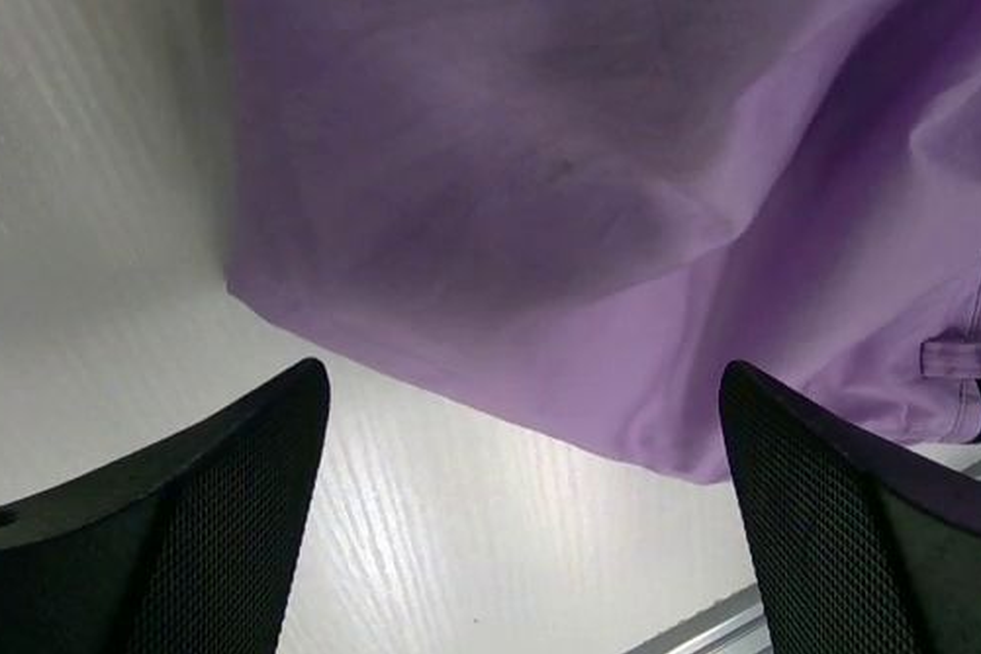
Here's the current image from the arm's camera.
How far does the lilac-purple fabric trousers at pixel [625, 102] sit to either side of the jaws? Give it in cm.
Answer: Right: 1.6 cm
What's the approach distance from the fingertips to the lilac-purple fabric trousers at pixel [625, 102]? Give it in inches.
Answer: 0.3 in
